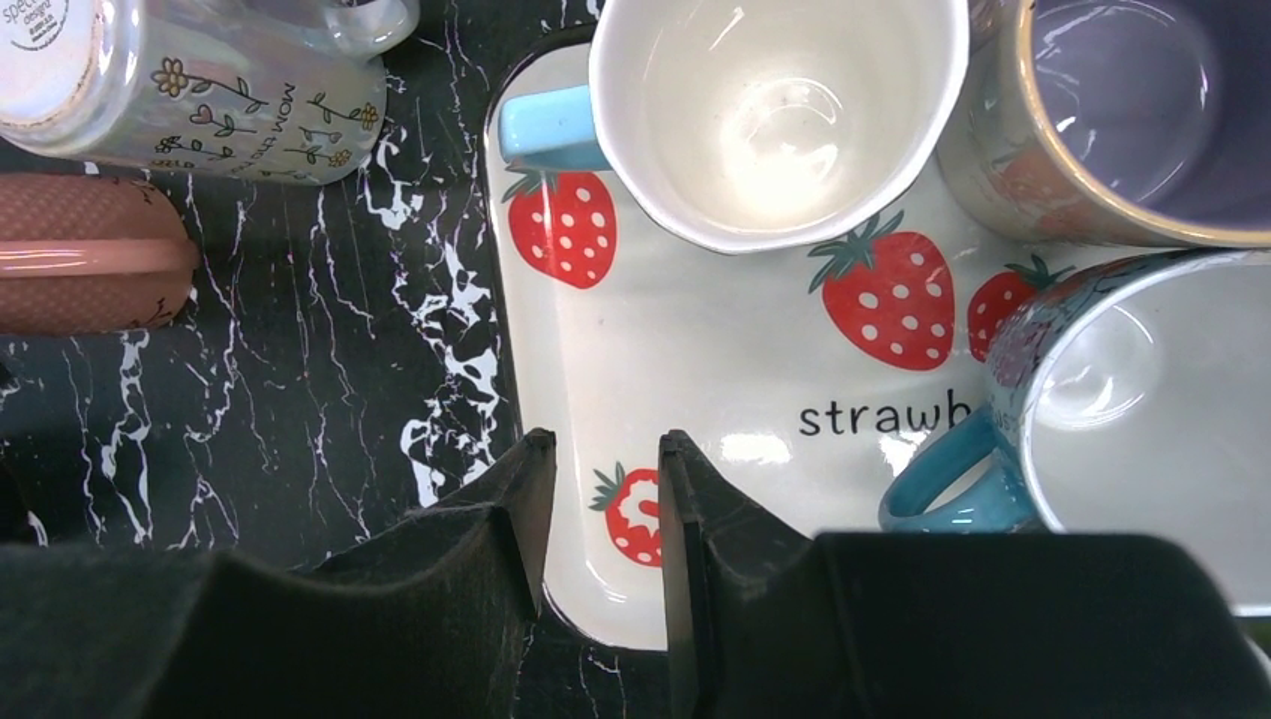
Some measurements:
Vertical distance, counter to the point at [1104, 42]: 1.6 cm
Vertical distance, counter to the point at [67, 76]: 11.7 cm
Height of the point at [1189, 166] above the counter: 1.9 cm
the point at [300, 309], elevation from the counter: 0.0 cm
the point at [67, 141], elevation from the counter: 11.5 cm
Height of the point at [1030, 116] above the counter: 12.0 cm
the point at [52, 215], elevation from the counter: 5.9 cm
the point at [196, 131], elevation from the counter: 8.7 cm
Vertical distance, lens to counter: 26.9 cm
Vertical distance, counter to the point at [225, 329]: 0.0 cm
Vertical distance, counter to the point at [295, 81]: 5.4 cm
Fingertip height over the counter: 13.3 cm
